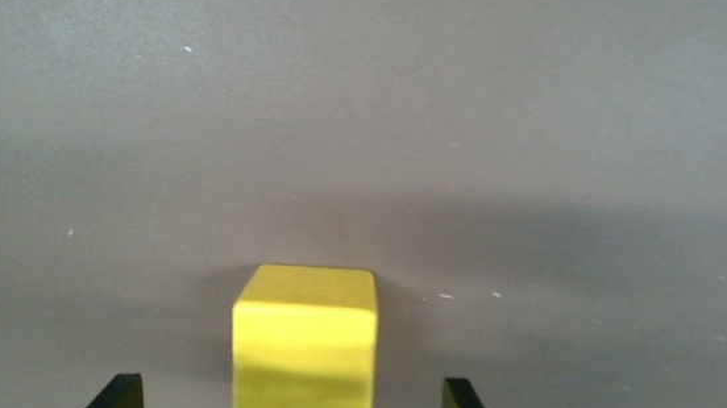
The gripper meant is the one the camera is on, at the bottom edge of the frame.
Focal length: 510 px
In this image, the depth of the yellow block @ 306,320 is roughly 7 inches.
